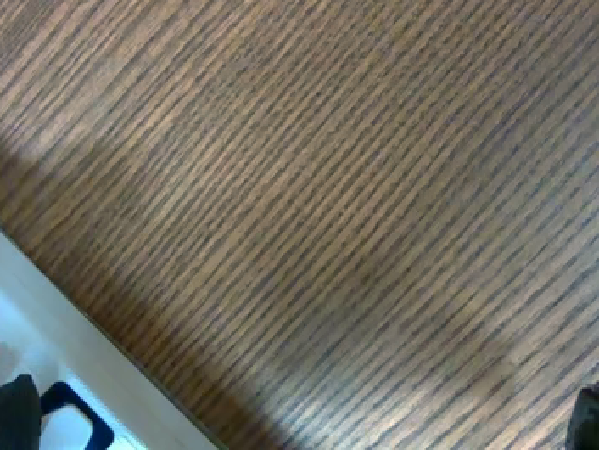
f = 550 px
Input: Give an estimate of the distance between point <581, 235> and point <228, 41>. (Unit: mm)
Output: 84
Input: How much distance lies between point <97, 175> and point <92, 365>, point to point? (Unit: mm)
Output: 42
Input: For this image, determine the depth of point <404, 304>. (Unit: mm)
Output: 116
